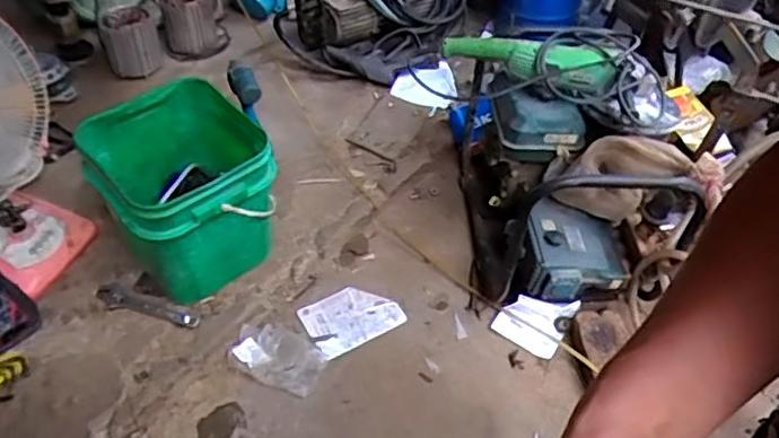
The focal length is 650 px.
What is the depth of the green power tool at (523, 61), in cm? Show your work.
Opposite edges: (441, 49), (615, 73)
Physical size across the line of sight: about 39.0 cm
Apparent size = sqrt((615 - 441)^2 + (73 - 49)^2) = 176 px
Distance = focal length * physical size / apparent size = 650 * 39.0 / 176 = 144.0 cm
